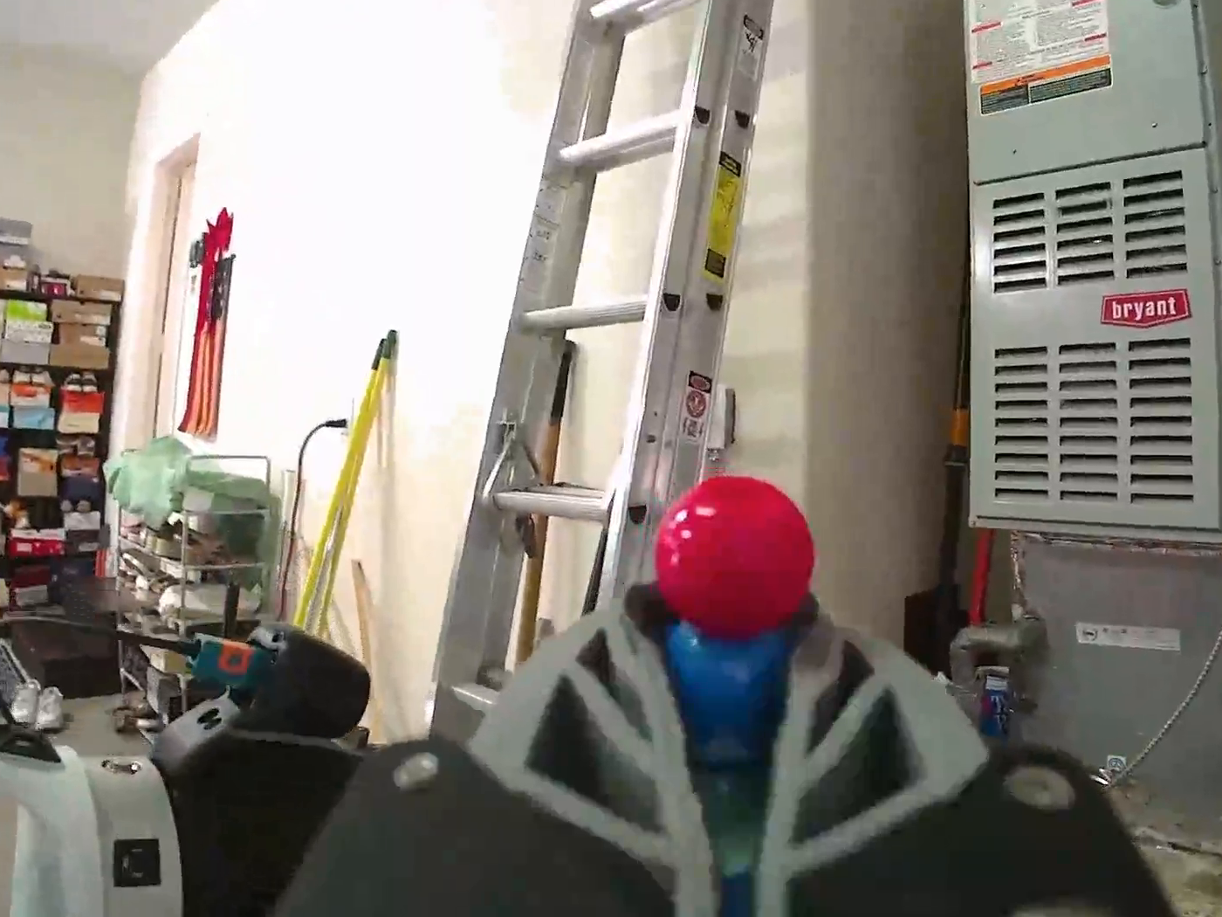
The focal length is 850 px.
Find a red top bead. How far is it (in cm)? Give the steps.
Location: (731, 541)
Edges: (734, 476), (734, 638)
Size in pixels = 638 - 476 = 162 px
True size ≈ 2.0 cm
Depth = focal length × true size / size in pixels = 850 × 2.0 / 162 = 10.5 cm
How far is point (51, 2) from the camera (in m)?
3.733
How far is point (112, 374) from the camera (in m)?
4.424
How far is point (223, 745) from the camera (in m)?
0.231
